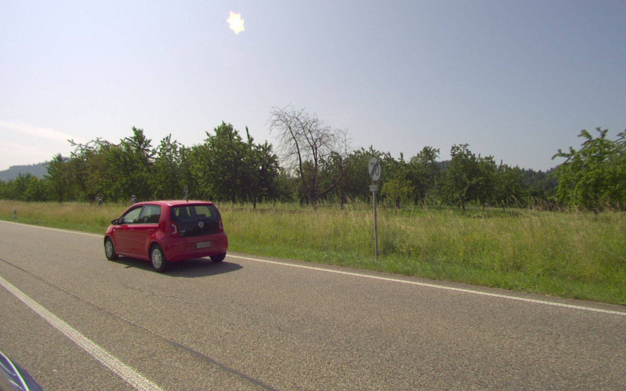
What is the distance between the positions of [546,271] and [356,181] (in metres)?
37.7

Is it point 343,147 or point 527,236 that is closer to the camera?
point 527,236

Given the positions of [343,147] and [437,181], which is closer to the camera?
[343,147]

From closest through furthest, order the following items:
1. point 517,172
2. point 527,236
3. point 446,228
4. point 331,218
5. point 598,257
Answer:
point 598,257 < point 527,236 < point 446,228 < point 331,218 < point 517,172

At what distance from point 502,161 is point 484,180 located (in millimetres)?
8096

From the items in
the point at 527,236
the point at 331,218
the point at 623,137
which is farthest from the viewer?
the point at 623,137

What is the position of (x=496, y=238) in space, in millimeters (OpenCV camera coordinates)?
(4653, 1067, 9320)

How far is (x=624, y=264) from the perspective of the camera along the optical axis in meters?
7.30

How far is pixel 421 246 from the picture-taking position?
948cm

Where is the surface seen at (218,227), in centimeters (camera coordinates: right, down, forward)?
(-163, 54, 626)

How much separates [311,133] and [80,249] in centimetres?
2472

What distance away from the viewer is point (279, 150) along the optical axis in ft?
115

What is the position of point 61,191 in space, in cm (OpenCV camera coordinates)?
(-3860, -60, 5554)

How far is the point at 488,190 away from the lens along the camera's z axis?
127 ft

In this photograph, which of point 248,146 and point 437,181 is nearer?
point 248,146

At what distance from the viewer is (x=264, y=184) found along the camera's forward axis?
39.3m

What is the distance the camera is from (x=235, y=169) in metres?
32.3

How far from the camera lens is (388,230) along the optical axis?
1086 cm

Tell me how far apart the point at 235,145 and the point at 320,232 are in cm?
2092

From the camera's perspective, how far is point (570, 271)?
7.10 m

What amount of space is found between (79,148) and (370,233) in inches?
2190

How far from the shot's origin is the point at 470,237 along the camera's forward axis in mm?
9258

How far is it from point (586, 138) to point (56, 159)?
214 feet
